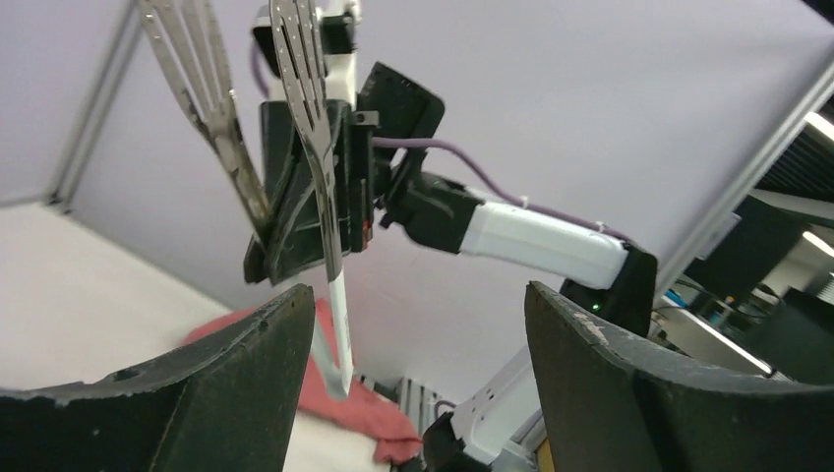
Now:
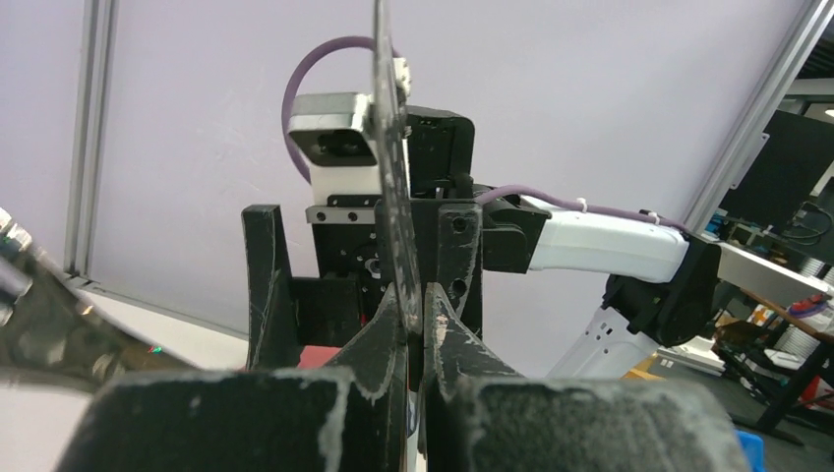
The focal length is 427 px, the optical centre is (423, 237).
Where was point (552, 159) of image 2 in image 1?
[543, 193]
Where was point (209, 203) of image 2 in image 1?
[212, 161]
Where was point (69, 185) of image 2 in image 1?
[78, 112]
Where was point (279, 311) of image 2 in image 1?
moved
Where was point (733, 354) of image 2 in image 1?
hidden
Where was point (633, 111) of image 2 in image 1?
[624, 165]
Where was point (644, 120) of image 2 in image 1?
[632, 176]
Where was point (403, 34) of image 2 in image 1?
[433, 48]
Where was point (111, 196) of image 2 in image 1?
[116, 133]
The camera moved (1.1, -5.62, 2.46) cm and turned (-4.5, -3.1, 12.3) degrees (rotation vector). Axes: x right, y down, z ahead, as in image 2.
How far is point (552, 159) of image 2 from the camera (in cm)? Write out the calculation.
In image 1: (543, 193)
Lens distortion: small
With the camera's turn undone = (543, 193) rotated by (4.5, 3.1, -12.3) degrees = (554, 130)
Shift in y = 130 − 159 = -29 px
Pixels from centre = 130 − 237 = -107 px
Depth = (focal length × move down − pixels from centre × move ahead) ÷ shift = (427 × (-5.62) − (-107) × 2.46) ÷ (-29) = (-2399.74 − (-263.22)) ÷ (-29) = -2136.52 ÷ (-29) = 73.7 cm
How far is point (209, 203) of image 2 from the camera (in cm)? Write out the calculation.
In image 1: (212, 161)
Lens distortion: small
With the camera's turn undone = (212, 161) rotated by (4.5, 3.1, -12.3) degrees = (223, 173)
Shift in y = 173 − 203 = -30 px
Pixels from centre = 173 − 237 = -64 px
Depth = (focal length × move down − pixels from centre × move ahead) ÷ shift = (427 × (-5.62) − (-64) × 2.46) ÷ (-30) = (-2399.74 − (-157.44)) ÷ (-30) = -2242.3 ÷ (-30) = 74.7 cm
